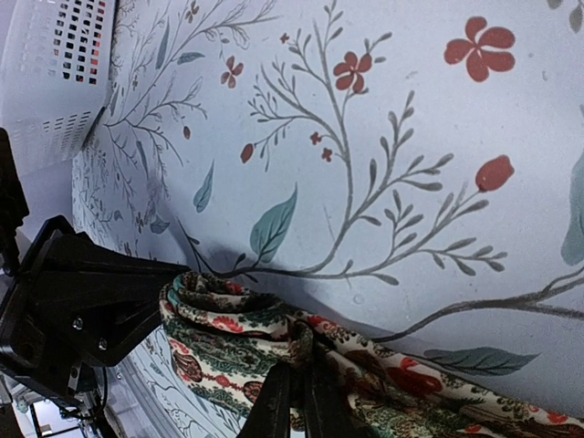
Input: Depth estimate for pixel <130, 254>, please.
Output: 8.8 in.
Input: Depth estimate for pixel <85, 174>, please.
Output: 13.6 in.
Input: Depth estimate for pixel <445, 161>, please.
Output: 2.6 in.
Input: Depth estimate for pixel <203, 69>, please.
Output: 5.1 in.
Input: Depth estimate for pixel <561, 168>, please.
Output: 1.9 in.
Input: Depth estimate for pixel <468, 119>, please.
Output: 2.4 in.
